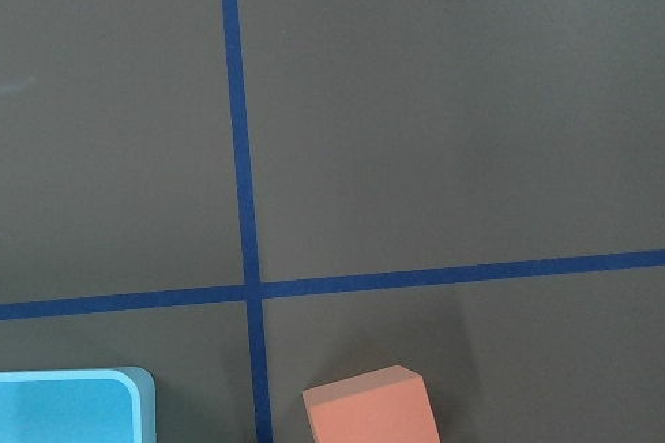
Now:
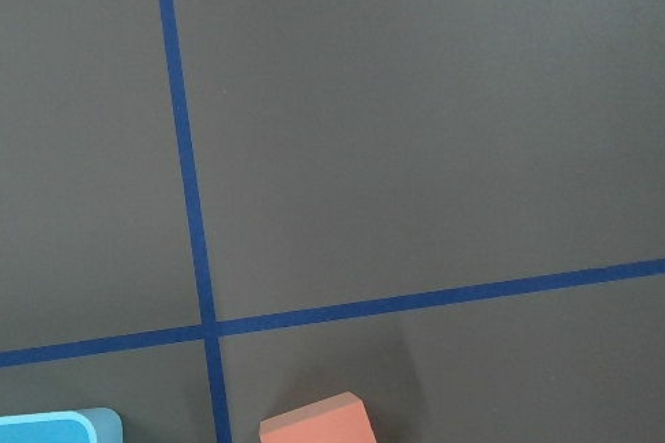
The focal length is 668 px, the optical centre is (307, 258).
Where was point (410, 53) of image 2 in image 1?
[485, 5]
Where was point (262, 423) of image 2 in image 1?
[304, 393]
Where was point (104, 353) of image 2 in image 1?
[138, 309]
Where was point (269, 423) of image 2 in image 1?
[313, 393]
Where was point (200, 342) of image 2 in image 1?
[242, 303]
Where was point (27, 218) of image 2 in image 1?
[61, 159]
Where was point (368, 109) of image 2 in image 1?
[436, 63]
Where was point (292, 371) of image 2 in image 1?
[339, 340]
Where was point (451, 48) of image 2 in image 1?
[530, 2]
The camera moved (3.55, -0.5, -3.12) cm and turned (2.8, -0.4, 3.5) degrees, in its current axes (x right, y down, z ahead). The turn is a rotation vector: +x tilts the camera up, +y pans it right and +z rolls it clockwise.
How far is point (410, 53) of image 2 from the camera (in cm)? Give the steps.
Match in image 1: (485, 5)
Lens distortion: small
With the camera's turn undone = (485, 5) rotated by (-2.8, 0.4, -3.5) degrees = (472, 31)
Parallax in x = 472 - 410 = 62 px
Pixels from centre = 472 - 307 = 165 px
Depth = (focal length × move right - pixels from centre × move ahead) / parallax = (668 × 3.55 - 165 × (-3.12)) / 62 = (2371.4 - (-514.8)) / 62 = 2886.2 / 62 = 46.6 cm
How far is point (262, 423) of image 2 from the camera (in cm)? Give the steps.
Match in image 1: (304, 393)
Lens distortion: small
With the camera's turn undone = (304, 393) rotated by (-2.8, 0.4, -3.5) degrees = (318, 427)
Parallax in x = 318 - 262 = 56 px
Pixels from centre = 318 - 307 = 11 px
Depth = (focal length × move right - pixels from centre × move ahead) / parallax = (668 × 3.55 - 11 × (-3.12)) / 56 = (2371.4 - (-34.32)) / 56 = 2405.72 / 56 = 43.0 cm
